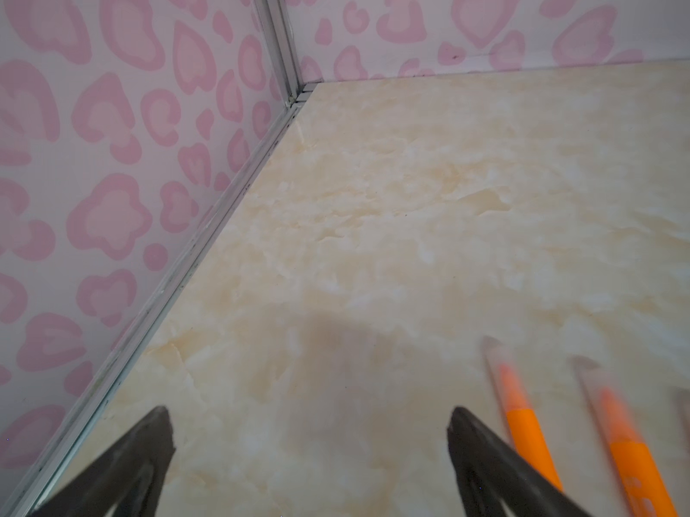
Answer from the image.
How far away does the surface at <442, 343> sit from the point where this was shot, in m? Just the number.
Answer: 0.22
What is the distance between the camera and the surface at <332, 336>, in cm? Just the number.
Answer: 24
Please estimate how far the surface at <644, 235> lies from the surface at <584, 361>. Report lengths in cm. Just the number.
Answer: 12
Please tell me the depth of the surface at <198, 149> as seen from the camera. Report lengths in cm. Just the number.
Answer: 38
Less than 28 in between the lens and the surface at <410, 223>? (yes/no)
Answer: Yes
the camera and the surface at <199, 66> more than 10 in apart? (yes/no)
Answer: Yes
